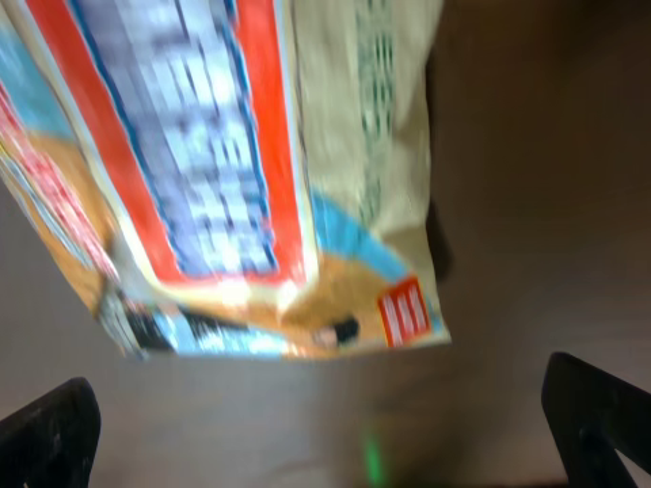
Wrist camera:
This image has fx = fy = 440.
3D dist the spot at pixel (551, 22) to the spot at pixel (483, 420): 24.2 centimetres
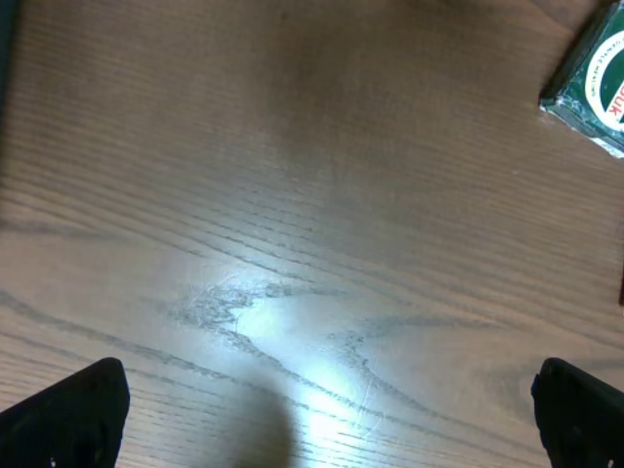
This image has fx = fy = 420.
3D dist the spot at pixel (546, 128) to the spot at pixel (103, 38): 26.3 centimetres
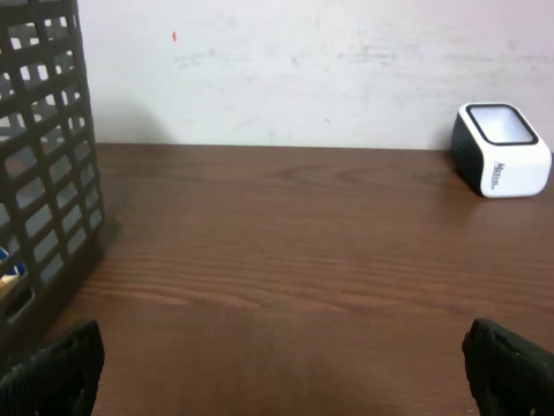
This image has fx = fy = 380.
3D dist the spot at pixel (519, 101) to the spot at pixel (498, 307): 37.1 centimetres
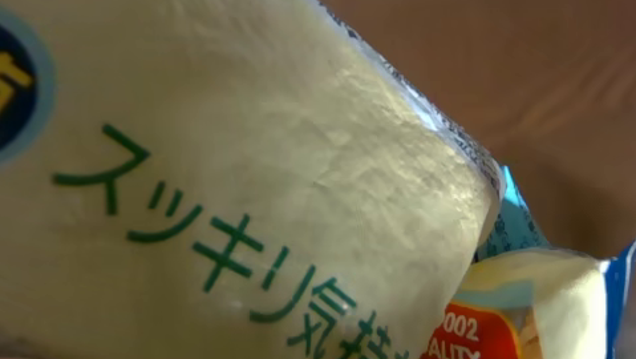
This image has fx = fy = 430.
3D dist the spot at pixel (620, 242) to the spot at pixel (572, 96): 15.7 centimetres
